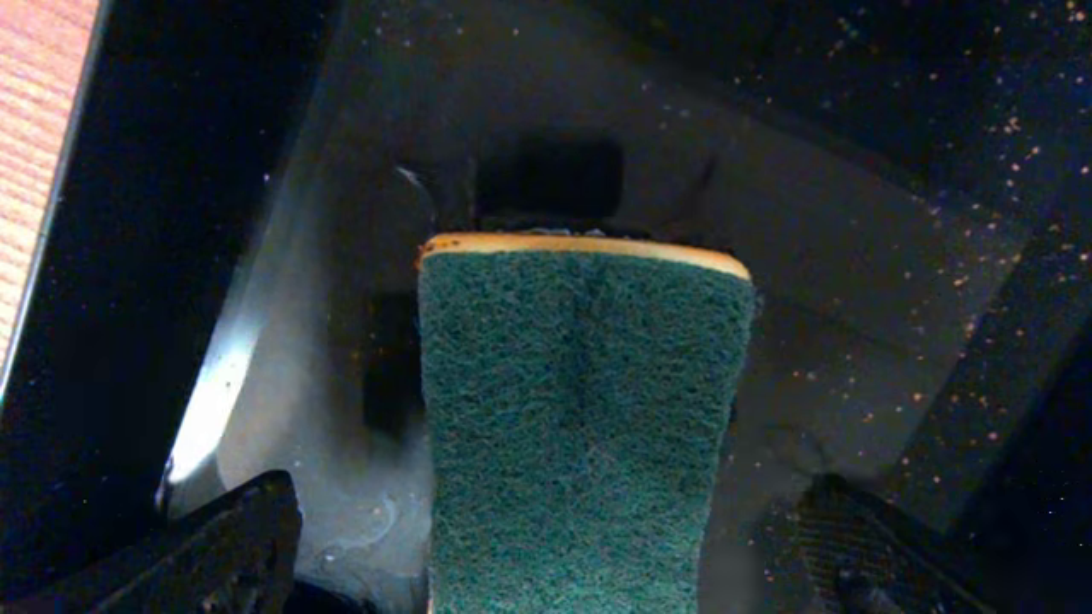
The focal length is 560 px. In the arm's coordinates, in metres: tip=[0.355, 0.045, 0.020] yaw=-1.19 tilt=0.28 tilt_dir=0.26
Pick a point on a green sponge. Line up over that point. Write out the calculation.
Green sponge: at (586, 341)
Spot straight below the gripper: (543, 500)
Gap right in the image ≈ 0.006 m
Gap up in the image ≈ 0.029 m
Image right, in the arm's axes = (cos(yaw), sin(yaw)) = (cos(-1.19), sin(-1.19)) = (0.372, -0.928)
Image up, in the arm's axes = (-sin(yaw), cos(yaw)) = (0.928, 0.372)
Move = gap right × image right + gap up × image up = 0.006 × (0.372, -0.928) + 0.029 × (0.928, 0.372) = (0.029, 0.005) m
New position = tip + move = (0.355, 0.045) + (0.029, 0.005) = (0.384, 0.050) m
Distance to move = √(0.029² + 0.005²) = 0.029 m
Lined up before the move (within 0.02 m)? 0.029 ≥ 0.02, so no
